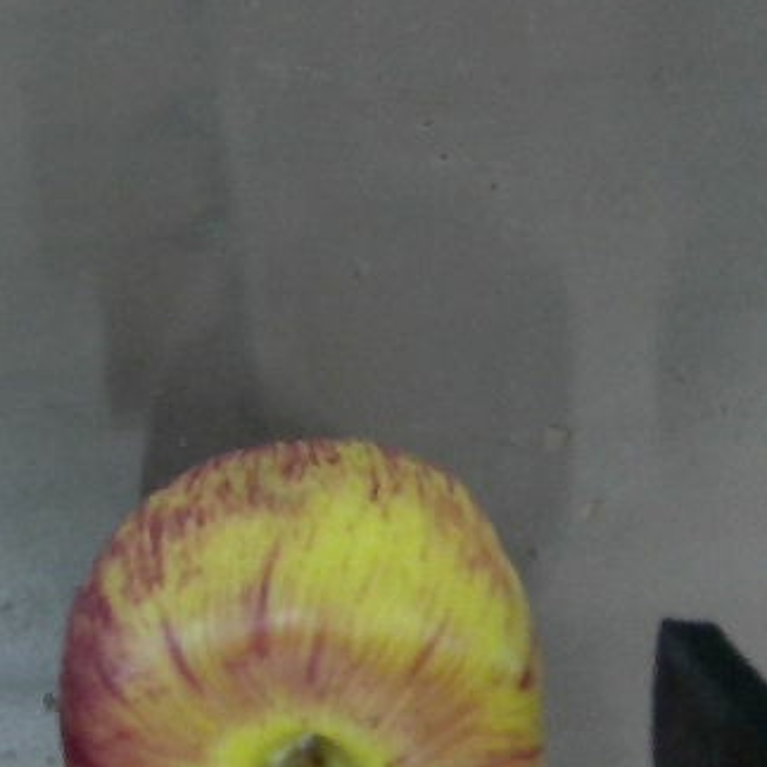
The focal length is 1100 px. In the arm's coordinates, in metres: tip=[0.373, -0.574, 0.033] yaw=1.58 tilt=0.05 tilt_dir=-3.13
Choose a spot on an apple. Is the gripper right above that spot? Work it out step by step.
Apple: at (302, 649)
Where the gripper would land: (312, 657)
Gap right in the picture ≈ -0.003 m
Gap up in the picture ≈ 0.016 m
Picture right, in the arm's axes = (cos(yaw), sin(yaw)) = (cos(1.58), sin(1.58)) = (-0.009, 1.000)
Picture up, in the arm's axes = (-sin(yaw), cos(yaw)) = (-1.000, -0.009)
Move = gap right * picture right + gap up * picture up = -0.003 * (-0.009, 1.000) + 0.016 * (-1.000, -0.009) = (-0.016, -0.003) m
Target = tip + move = (0.373, -0.574) + (-0.016, -0.003) = (0.357, -0.577) m
Distance to move = sqrt((-0.016)^2 + (-0.003)^2) = 0.016 m
Lined up (within 0.02 m)? 0.016 < 0.02, so yes
